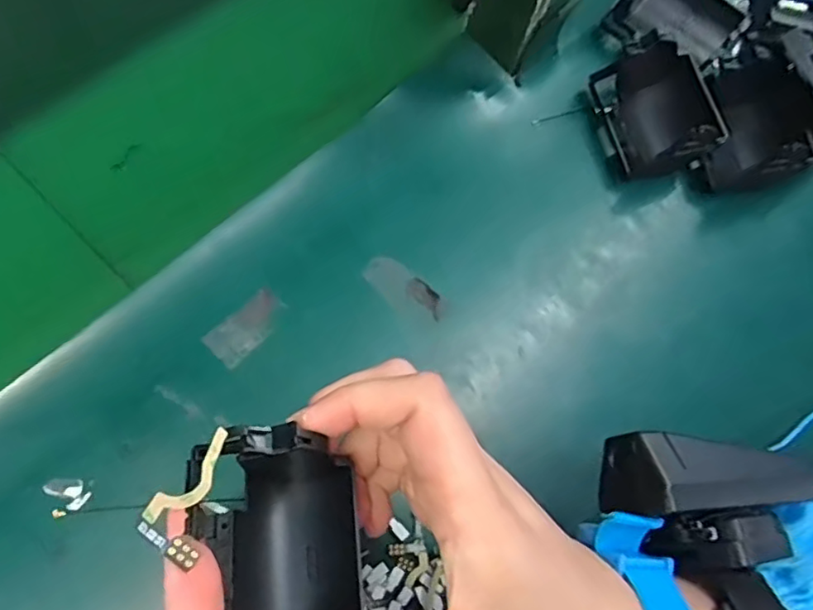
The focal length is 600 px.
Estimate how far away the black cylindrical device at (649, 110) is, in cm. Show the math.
Edges: (626, 52), (679, 172)
Actual size ≈ 7.6 cm
Size in pixels = √((679 - 626)² + (172 - 52)²) = 131 px
Distance = focal length · actual size / size in pixels = 600 · 7.6 / 131 = 34.8 cm
